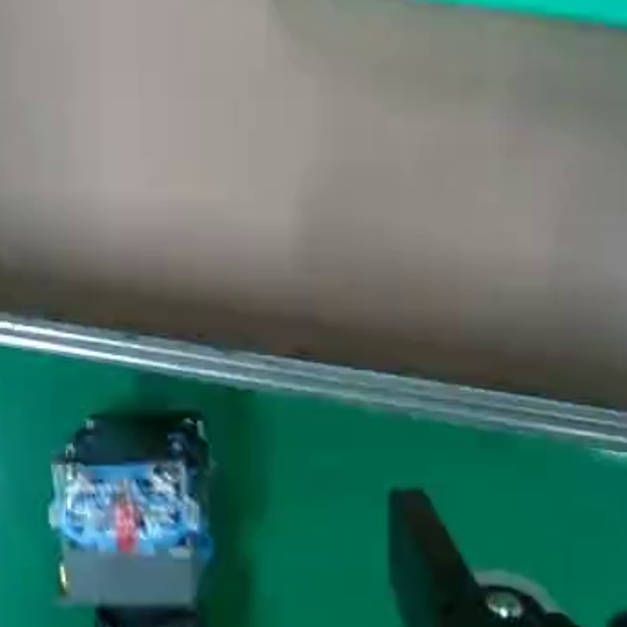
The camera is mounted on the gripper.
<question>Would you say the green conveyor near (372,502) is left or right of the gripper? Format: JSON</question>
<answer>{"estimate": "right"}</answer>
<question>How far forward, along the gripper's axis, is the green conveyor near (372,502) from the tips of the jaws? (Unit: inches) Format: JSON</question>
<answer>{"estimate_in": 1.7}</answer>
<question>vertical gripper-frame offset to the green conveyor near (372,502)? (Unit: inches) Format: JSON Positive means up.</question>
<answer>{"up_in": -0.9}</answer>
